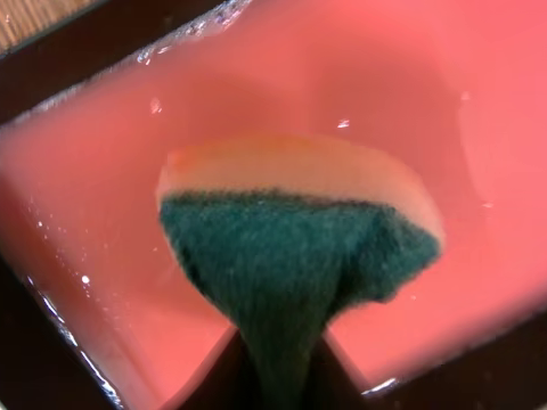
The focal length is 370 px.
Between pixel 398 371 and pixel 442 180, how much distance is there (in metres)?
0.089

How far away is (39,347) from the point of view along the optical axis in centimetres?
14.0

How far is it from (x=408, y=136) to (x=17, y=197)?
153 millimetres

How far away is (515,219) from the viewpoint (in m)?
0.156

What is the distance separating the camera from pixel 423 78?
14.2 cm

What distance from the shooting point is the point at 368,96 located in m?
0.142

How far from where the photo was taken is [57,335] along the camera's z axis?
149 millimetres

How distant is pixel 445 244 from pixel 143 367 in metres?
0.140

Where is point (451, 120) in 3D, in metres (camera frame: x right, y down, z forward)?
(0.071, -0.034, 0.146)

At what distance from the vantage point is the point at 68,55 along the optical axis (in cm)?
11.2

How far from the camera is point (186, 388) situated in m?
0.163

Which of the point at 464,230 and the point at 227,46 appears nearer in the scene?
the point at 227,46

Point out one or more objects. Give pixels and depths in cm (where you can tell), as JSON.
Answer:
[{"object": "pink tray", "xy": [529, 171], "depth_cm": 15.2}, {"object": "sponge", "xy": [300, 251]}]

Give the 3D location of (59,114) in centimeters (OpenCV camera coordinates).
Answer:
(-7.8, -3.3, 13.5)

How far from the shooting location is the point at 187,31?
133 mm

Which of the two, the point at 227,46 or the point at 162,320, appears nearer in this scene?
the point at 227,46

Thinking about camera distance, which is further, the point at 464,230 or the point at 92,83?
the point at 464,230

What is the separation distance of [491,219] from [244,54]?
122mm
